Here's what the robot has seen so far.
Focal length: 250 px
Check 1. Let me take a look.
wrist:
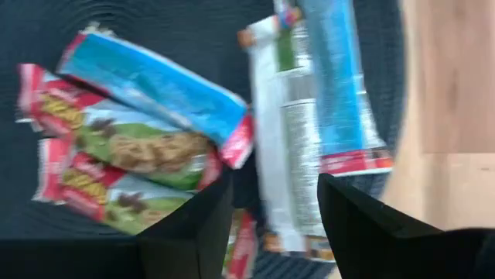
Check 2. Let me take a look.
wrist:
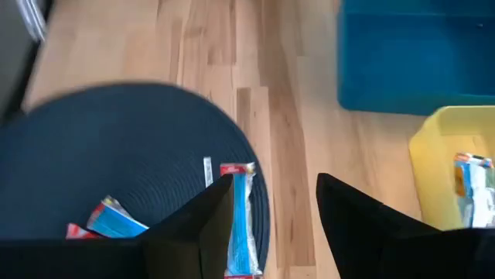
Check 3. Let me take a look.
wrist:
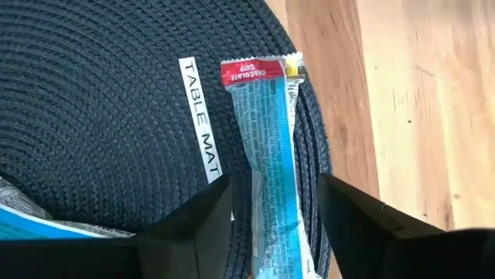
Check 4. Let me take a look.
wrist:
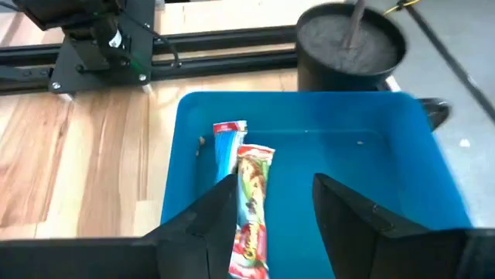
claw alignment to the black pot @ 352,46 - 98 mm to the right, 55 mm up
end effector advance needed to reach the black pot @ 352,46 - 191 mm
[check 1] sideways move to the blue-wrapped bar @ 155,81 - 63 mm to the left
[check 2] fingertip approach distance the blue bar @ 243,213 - 132 mm
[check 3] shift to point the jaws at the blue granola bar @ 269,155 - 2 mm to the left, 8 mm up
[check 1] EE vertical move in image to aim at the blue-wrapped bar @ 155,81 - up
